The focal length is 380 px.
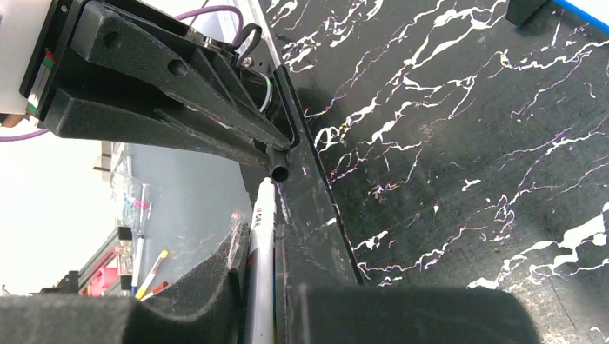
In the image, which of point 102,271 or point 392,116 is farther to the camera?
point 102,271

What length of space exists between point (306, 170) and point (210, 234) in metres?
0.208

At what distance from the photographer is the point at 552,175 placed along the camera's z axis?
0.280m

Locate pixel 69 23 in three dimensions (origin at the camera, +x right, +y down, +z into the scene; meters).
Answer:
(-0.099, -0.063, 0.154)

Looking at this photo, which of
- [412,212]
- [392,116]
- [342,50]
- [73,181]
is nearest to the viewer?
[412,212]

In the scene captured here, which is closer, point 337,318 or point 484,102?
point 337,318

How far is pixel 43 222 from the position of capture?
197.0cm

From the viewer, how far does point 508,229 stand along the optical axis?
0.293 m

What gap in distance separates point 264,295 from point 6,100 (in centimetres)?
15.3

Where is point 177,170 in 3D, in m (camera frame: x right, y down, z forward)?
(-0.234, -0.002, 0.679)

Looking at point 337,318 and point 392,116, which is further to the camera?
point 392,116

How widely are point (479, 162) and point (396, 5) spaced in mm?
195

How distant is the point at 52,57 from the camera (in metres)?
0.159

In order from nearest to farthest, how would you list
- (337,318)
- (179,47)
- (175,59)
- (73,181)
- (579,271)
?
(337,318) → (175,59) → (179,47) → (579,271) → (73,181)

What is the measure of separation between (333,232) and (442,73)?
0.624 ft

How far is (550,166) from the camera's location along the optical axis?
0.283m

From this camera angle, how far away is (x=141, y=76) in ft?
0.576

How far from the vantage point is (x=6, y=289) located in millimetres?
837

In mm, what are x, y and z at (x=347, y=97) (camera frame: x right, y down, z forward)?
(47, -82, 428)

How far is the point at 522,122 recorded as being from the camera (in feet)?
0.987

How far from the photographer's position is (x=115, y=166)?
86.1 centimetres

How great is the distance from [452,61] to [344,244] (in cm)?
20.4

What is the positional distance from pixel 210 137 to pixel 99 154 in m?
2.541
